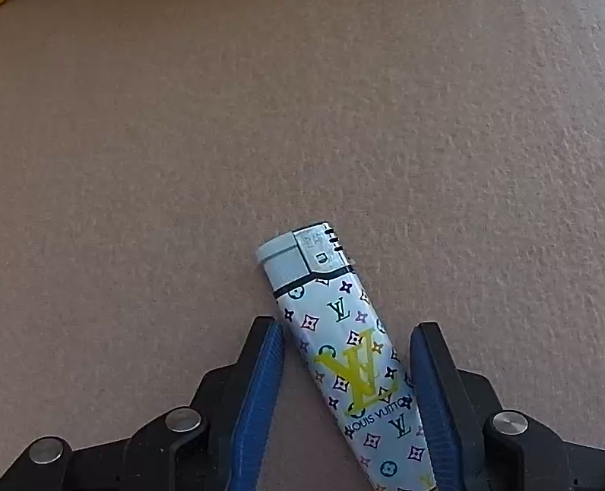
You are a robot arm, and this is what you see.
Find a patterned white lighter. Give the pixel, then the depth in inches. Don't guess: give "n/a" if it isn't shown. column 347, row 363, 5in
